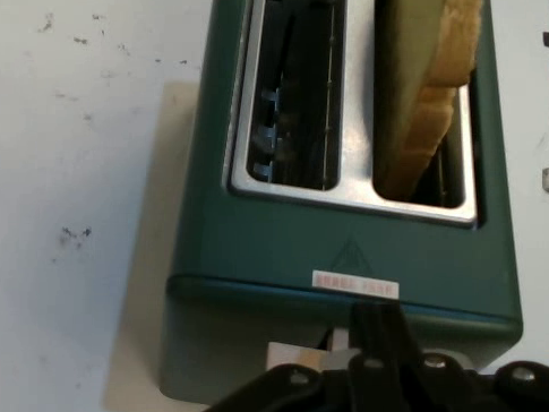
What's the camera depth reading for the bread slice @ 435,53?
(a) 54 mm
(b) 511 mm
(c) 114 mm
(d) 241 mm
(d) 241 mm
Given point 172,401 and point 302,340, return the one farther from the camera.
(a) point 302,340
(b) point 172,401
(b) point 172,401
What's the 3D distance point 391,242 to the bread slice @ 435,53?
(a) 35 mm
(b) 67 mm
(b) 67 mm
